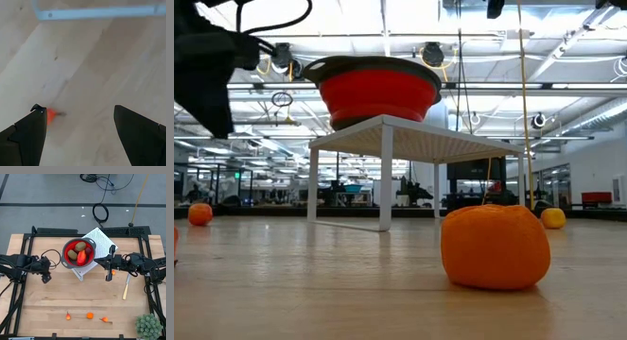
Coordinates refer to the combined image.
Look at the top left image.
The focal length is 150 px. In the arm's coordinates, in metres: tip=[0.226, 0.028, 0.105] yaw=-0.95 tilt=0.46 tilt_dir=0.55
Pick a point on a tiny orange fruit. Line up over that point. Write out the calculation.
Tiny orange fruit: pixel (51, 115)
Where the gripper would land: (71, 105)
Offset right in the image ≈ -0.029 m
Offset up in the image ≈ -0.013 m
Image right, in the arm's axes = (cos(yaw), sin(yaw)) = (cos(-0.95), sin(-0.95)) = (0.582, -0.813)
Image up, in the arm's axes = (-sin(yaw), cos(yaw)) = (0.813, 0.582)
Move = offset right × image right + offset up × image up = -0.029 × (0.582, -0.813) + (-0.013) × (0.813, 0.582) = (-0.027, 0.016) m
Target = tip + move = (0.226, 0.028) + (-0.027, 0.016) = (0.199, 0.044) m
Distance to move = √((-0.027)² + 0.016²) = 0.031 m
Lined up already (within 0.02 m)? 0.031 ≥ 0.02, so no
